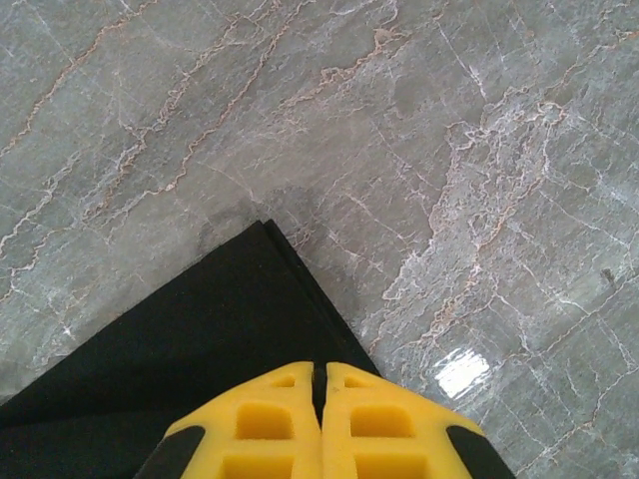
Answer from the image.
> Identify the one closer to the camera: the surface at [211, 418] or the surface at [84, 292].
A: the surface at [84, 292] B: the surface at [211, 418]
B
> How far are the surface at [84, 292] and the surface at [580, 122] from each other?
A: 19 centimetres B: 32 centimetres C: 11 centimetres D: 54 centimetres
A
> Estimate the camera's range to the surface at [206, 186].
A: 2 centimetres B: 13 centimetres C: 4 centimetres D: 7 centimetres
B
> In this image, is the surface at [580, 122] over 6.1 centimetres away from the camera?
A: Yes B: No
A
